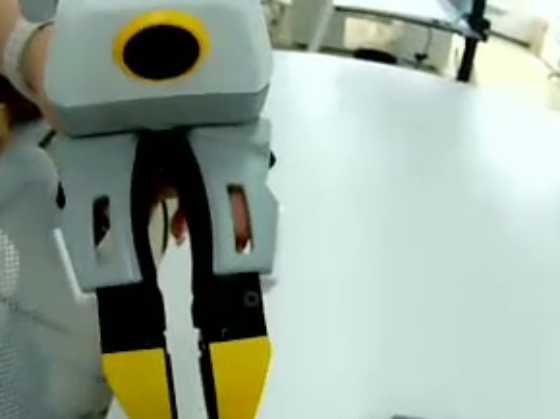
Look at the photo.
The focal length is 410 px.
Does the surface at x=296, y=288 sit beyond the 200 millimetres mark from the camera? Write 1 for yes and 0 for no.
1

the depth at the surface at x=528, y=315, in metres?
0.351 metres

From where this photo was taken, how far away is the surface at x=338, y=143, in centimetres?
52.7 centimetres

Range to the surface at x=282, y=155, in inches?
19.5 inches

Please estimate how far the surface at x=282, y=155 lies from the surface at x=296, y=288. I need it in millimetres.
198 millimetres

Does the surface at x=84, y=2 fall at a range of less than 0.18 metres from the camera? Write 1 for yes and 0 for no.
1

